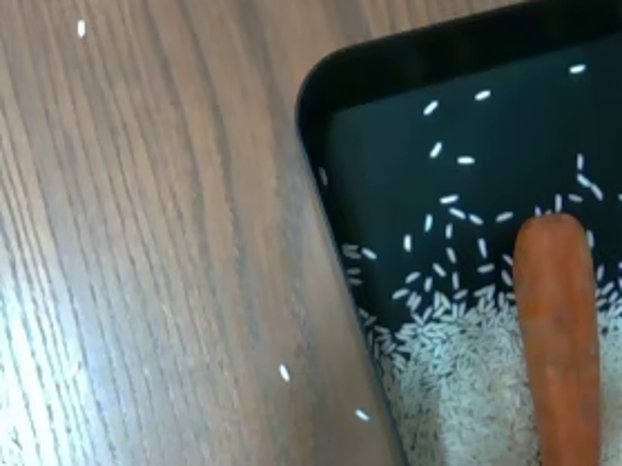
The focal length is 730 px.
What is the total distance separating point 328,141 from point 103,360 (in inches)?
4.64

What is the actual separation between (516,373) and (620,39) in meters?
0.146

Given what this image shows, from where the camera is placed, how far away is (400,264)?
0.280 metres

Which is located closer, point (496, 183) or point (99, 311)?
point (99, 311)

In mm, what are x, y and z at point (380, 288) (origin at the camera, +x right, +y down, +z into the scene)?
(26, 22, 278)

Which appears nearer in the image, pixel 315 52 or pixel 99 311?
pixel 99 311

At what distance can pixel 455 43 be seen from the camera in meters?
0.271

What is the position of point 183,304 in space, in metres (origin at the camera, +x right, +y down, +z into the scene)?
(-0.047, 0.027, 0.267)

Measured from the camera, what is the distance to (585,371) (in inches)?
10.48

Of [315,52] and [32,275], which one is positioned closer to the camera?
[32,275]

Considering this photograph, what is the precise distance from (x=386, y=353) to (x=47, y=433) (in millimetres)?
128

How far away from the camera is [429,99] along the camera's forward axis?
0.956 feet

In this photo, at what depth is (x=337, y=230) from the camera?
279 millimetres

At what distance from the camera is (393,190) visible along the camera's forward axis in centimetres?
28.4

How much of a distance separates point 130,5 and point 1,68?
53 mm

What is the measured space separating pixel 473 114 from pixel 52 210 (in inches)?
6.54

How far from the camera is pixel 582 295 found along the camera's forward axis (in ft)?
0.881

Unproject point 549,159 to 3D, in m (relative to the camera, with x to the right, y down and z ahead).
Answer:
(0.096, -0.029, 0.296)

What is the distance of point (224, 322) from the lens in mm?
268

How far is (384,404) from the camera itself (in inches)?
10.21

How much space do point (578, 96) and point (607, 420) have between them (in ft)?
0.430
